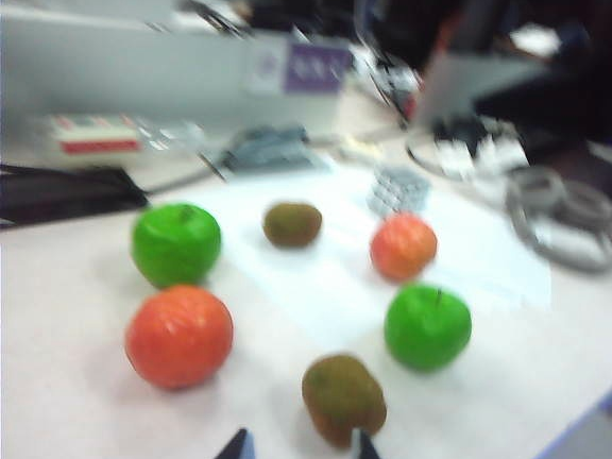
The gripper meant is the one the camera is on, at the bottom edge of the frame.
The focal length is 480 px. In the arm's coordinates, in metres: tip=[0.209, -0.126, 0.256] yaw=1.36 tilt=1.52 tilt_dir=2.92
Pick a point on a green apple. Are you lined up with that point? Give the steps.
Green apple: pixel (428, 322)
Where the gripper would land, going straight down: below the image
Error right in the image ≈ 0.105 m
Error up in the image ≈ 0.251 m
Image right, in the arm's axes = (cos(yaw), sin(yaw)) = (cos(1.36), sin(1.36)) = (0.209, 0.978)
Image up, in the arm's axes = (-sin(yaw), cos(yaw)) = (-0.978, 0.209)
Move = error right * image right + error up * image up = 0.105 * (0.209, 0.978) + 0.251 * (-0.978, 0.209) = (-0.224, 0.155) m
Goal = tip + move = (0.209, -0.126) + (-0.224, 0.155) = (-0.015, 0.029) m
Length of the move = sqrt((-0.224)^2 + 0.155^2) = 0.272 m
Lined up (within 0.02 m)? 0.272 >= 0.02, so no
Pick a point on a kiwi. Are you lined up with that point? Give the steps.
Kiwi: pixel (343, 397)
Where the gripper would land, going straight down: below the image
Error right in the image ≈ 0.036 m
Error up in the image ≈ 0.175 m
Image right, in the arm's axes = (cos(yaw), sin(yaw)) = (cos(1.36), sin(1.36)) = (0.209, 0.978)
Image up, in the arm's axes = (-sin(yaw), cos(yaw)) = (-0.978, 0.209)
Move = error right * image right + error up * image up = 0.036 * (0.209, 0.978) + 0.175 * (-0.978, 0.209) = (-0.164, 0.072) m
Goal = tip + move = (0.209, -0.126) + (-0.164, 0.072) = (0.045, -0.054) m
Length of the move = sqrt((-0.164)^2 + 0.072^2) = 0.179 m
Lined up (within 0.02 m)? 0.179 >= 0.02, so no
